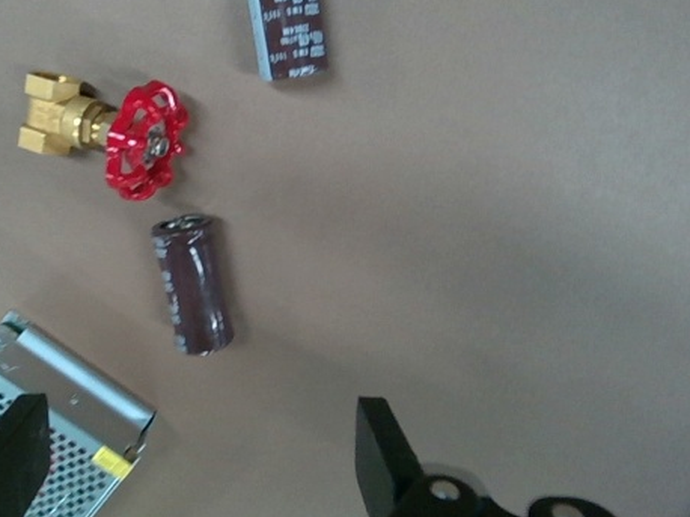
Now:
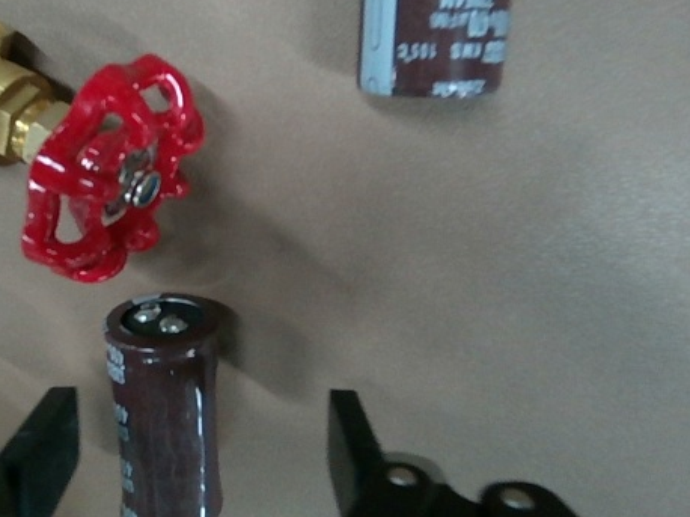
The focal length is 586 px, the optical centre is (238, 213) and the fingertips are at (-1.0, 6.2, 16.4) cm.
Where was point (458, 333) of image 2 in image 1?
[346, 207]
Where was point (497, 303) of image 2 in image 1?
[363, 185]
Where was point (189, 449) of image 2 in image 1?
[206, 292]
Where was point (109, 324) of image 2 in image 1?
[154, 230]
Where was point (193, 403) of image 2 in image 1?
[205, 262]
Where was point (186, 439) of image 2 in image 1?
[204, 285]
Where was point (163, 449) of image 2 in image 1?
[192, 292]
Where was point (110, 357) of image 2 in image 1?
[156, 245]
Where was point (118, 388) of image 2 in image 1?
[163, 261]
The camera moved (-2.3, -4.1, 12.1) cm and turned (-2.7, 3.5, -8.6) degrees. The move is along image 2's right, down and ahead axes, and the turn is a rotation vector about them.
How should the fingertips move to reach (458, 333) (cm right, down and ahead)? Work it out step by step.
Same point in image 1: (346, 207)
Lens distortion: small
Corrected for the turn = (346, 207) rotated by (2.7, -3.5, 8.6) degrees = (311, 193)
Shift in x = 311 - 458 = -147 px
Pixels from centre = 311 - 238 = 73 px
Depth = (focal length * move right - pixels from centre * move ahead) / shift = (586 * (-2.3) - 73 * 12.1) / (-147) = (-1347.8 - 883.3) / (-147) = -2231.1 / (-147) = 15.2 cm
Right of the camera = (x - centre x) * depth / focal length = (458 - 238) * 15.2 / 586 = 5.7 cm
Down from the camera = (y - centre y) * depth / focal length = (333 - 213) * 15.2 / 586 = 3.1 cm
From the fingertips = (right, down, depth) - fingertips = (5.7, 3.1, 15.2) - (-1.0, 6.2, 16.4) = (6.7, -3.1, -1.2) cm
If I closed now, would that point be between the fingertips? no
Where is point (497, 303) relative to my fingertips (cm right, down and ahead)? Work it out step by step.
Same point in image 1: (363, 185)
Lens distortion: small
Corrected for the turn = (363, 185) rotated by (2.7, -3.5, 8.6) degrees = (331, 174)
Shift in x = 331 - 497 = -166 px
Pixels from centre = 331 - 238 = 93 px
Depth = (focal length * move right - pixels from centre * move ahead) / shift = (586 * (-2.3) - 93 * 12.1) / (-166) = (-1347.8 - 1125.3) / (-166) = -2473.1 / (-166) = 14.9 cm
Right of the camera = (x - centre x) * depth / focal length = (497 - 238) * 14.9 / 586 = 6.6 cm
Down from the camera = (y - centre y) * depth / focal length = (303 - 213) * 14.9 / 586 = 2.3 cm
From the fingertips = (right, down, depth) - fingertips = (6.6, 2.3, 14.9) - (-1.0, 6.2, 16.4) = (7.6, -3.9, -1.5) cm
If I closed now, would that point be between the fingertips? no
